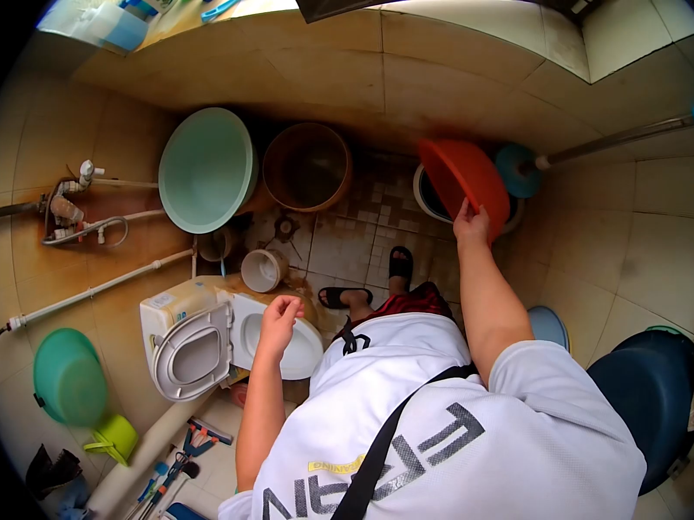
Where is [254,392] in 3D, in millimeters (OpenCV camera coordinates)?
(-161, 223, 396)

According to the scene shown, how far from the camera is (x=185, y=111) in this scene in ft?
2.35

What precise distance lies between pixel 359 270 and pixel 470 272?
885 mm

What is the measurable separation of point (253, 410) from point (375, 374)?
24.3cm

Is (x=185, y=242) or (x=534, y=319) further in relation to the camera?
(x=185, y=242)

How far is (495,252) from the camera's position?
111.7 cm

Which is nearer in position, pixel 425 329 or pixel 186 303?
pixel 425 329

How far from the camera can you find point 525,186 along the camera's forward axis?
59.8 centimetres

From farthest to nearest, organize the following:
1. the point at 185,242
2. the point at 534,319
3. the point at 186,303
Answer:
1. the point at 185,242
2. the point at 186,303
3. the point at 534,319

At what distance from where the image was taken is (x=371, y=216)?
123.8 centimetres

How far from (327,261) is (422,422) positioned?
1.15 metres

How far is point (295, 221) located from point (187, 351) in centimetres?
80.6

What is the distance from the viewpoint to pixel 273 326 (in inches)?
17.83

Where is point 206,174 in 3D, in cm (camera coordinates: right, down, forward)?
(-48.1, -28.9, 78.8)

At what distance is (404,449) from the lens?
0.560 feet

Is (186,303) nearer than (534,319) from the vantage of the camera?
No

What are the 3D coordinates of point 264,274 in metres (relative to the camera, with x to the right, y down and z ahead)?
(-0.437, 0.074, 1.364)

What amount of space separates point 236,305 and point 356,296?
53.7 cm

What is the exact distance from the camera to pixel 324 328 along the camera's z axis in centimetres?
139.1

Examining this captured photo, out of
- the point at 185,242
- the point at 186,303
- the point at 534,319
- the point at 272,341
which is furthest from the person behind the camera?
the point at 185,242

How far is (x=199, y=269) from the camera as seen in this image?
3.993 ft

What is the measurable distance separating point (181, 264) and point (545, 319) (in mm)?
1459

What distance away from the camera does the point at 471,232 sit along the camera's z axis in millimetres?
502
